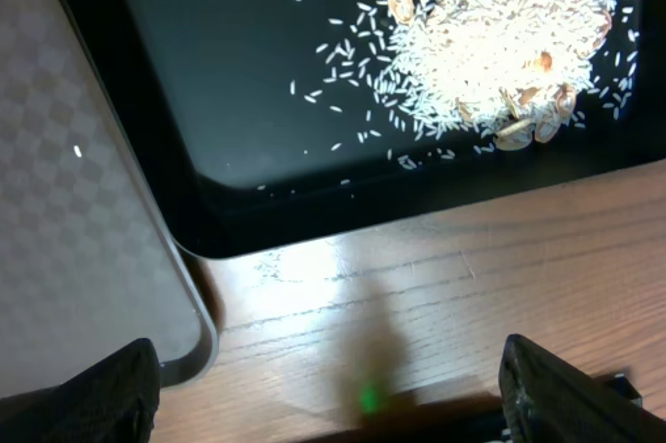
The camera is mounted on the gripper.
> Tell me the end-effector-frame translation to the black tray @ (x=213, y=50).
Left by 2.3 inches; up by 2.3 inches; forward by 6.5 inches.
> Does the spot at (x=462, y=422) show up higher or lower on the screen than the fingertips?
Lower.
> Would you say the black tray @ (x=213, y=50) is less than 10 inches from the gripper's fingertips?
Yes.
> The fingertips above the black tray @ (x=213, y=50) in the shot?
No.
